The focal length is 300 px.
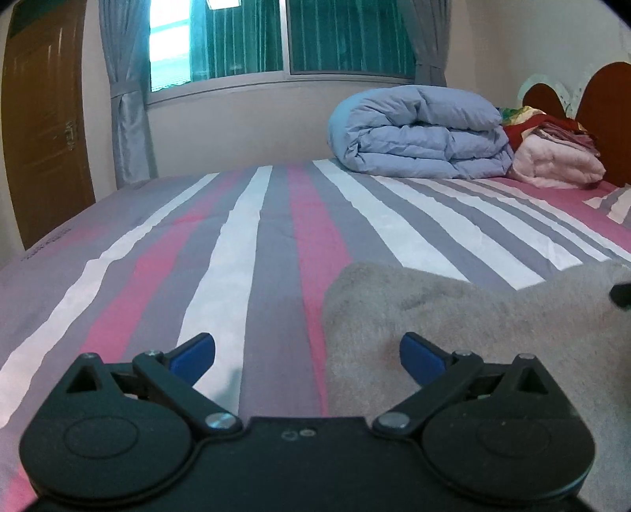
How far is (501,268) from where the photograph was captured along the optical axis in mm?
271

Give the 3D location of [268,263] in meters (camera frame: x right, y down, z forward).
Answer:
(-0.043, -0.006, 0.310)

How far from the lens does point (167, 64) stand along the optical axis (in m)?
1.127

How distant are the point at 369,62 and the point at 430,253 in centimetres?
145.8

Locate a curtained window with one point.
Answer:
[292, 35]

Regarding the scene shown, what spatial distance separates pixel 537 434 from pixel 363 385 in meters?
0.114

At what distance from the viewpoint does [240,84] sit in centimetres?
121.5

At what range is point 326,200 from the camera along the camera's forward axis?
0.516 metres

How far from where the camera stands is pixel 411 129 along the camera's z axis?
0.702 metres

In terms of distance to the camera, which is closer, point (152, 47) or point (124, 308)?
point (124, 308)

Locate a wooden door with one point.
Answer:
[43, 130]

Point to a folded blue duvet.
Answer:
(422, 130)

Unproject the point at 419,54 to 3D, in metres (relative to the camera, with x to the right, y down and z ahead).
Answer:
(0.584, -1.139, 1.191)

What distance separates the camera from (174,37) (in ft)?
3.481

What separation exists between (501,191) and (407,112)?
1.038 ft

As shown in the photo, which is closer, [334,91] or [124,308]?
[124,308]

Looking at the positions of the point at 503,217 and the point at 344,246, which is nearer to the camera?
the point at 344,246

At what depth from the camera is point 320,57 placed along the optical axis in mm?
1235

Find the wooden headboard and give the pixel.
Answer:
(607,98)

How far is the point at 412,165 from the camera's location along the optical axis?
27.77 inches

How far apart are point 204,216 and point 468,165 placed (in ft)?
2.304
